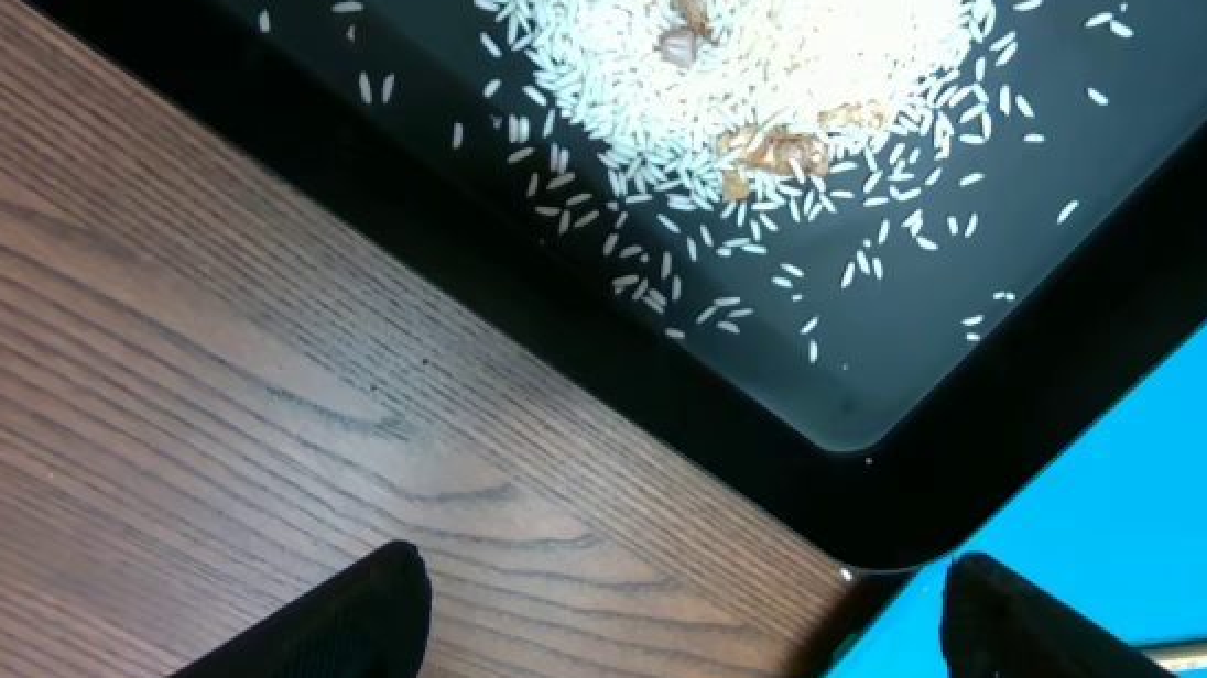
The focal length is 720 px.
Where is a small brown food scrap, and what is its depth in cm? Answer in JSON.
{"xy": [783, 148], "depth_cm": 17.9}
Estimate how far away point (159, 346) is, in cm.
19.4
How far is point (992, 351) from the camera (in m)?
0.20
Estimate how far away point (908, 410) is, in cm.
21.0
